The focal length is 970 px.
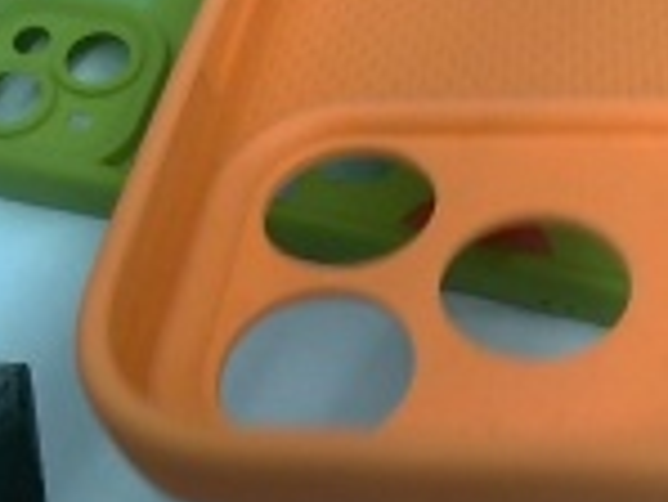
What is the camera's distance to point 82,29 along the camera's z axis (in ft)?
0.657

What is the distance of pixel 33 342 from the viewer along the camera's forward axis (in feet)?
0.596

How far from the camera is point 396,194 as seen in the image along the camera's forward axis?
0.179 m

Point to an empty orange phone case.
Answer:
(607, 154)

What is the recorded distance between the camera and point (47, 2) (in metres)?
0.203

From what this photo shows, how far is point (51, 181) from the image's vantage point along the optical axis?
0.187 m

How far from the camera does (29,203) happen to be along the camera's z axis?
0.195 meters

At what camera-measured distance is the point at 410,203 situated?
0.583ft

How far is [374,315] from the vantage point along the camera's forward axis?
0.179 metres
